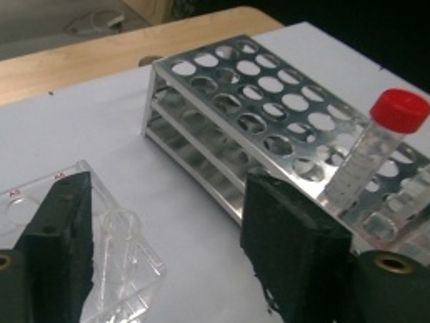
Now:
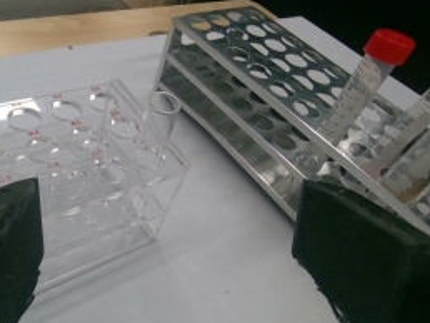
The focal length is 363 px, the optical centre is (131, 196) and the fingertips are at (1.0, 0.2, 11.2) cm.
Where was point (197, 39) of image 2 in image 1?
[180, 87]
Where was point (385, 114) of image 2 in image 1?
[407, 162]
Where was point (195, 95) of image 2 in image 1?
[185, 142]
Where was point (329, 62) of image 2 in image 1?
[335, 99]
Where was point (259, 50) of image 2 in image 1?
[250, 95]
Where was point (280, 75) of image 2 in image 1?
[276, 126]
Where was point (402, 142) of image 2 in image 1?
[423, 201]
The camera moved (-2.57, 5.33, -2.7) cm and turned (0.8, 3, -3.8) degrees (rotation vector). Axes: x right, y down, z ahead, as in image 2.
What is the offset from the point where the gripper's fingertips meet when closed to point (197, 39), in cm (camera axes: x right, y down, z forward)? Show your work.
Same point in image 1: (180, 87)
Lens distortion: small
Without the rotation = (180, 87) rotated by (-0.8, -3, 3.8) degrees = (167, 96)
Parallax in y = 96 − 39 = 57 px
Pixels from centre = 96 − 196 = -100 px
Depth = (focal length × move down − pixels from centre × move ahead) / parallax = (363 × 5.33 − (-100) × (-2.7)) / 57 = (1934.79 − 270) / 57 = 1664.79 / 57 = 29.2 cm
Right of the camera = (x − centre x) × depth / focal length = (197 − 131) × 29.2 / 363 = 5.3 cm
Down from the camera = (y − centre y) × depth / focal length = (39 − 196) × 29.2 / 363 = -12.6 cm
From the fingertips = (right, down, depth) − fingertips = (5.3, -12.6, 29.2) − (1.0, 0.2, 11.2) = (4.3, -12.8, 18.0) cm
Between the fingers? no
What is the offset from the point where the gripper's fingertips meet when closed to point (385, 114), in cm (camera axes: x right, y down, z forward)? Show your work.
Same point in image 1: (407, 162)
Lens distortion: small
Without the rotation = (407, 162) rotated by (-0.8, -3, 3.8) degrees = (379, 185)
Parallax in y = 185 − 114 = 71 px
Pixels from centre = 185 − 196 = -11 px
Depth = (focal length × move down − pixels from centre × move ahead) / parallax = (363 × 5.33 − (-11) × (-2.7)) / 71 = (1934.79 − 29.7) / 71 = 1905.09 / 71 = 26.8 cm
Right of the camera ≈ 19.0 cm
Down from the camera ≈ -6.2 cm
From the fingertips = (right, down, depth) − fingertips = (19.0, -6.2, 26.8) − (1.0, 0.2, 11.2) = (18.0, -6.4, 15.6) cm
Between the fingers? no
